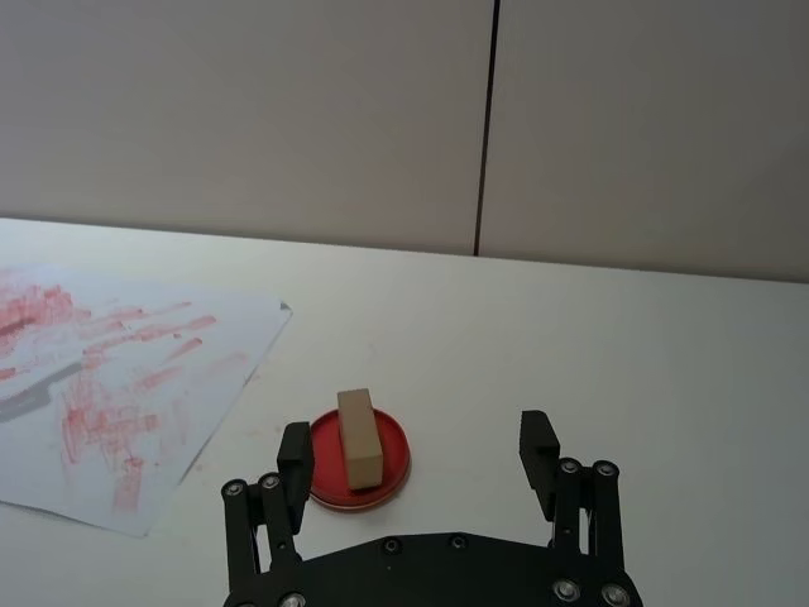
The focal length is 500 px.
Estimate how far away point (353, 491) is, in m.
0.272
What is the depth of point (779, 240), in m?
0.429
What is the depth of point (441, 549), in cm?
10.9
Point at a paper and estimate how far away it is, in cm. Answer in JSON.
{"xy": [125, 380], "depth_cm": 34.9}
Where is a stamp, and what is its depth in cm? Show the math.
Location: (359, 435)
Endpoints: (353, 389), (368, 487)
Apparent span = sqrt((368 - 353)**2 + (487 - 389)**2) = 99 px
Real span ~ 5.3 cm
Depth = focal length * real span / apparent span = 500 * 5.3 / 99 = 26.8 cm
